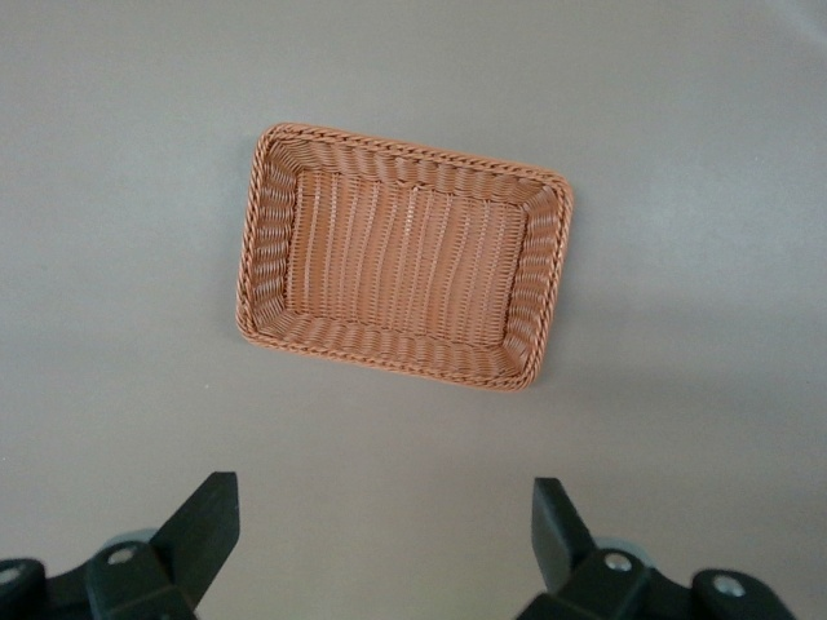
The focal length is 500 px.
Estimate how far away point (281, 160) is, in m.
0.556
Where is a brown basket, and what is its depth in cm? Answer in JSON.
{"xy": [401, 257], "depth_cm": 60.1}
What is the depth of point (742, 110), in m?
0.572
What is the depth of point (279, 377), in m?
0.631
